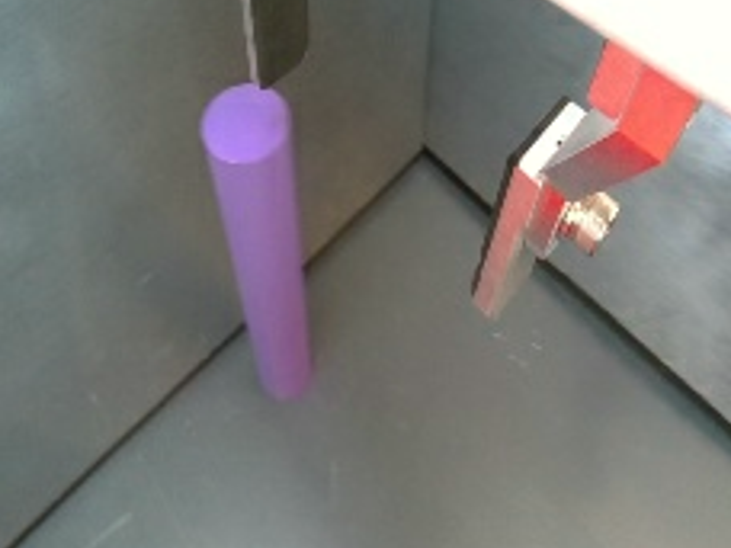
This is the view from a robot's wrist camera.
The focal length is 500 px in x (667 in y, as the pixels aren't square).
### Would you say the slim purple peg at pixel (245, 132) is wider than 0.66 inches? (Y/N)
Y

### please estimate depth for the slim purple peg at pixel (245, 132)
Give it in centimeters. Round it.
19 centimeters

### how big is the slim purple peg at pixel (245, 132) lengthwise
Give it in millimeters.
146 millimeters

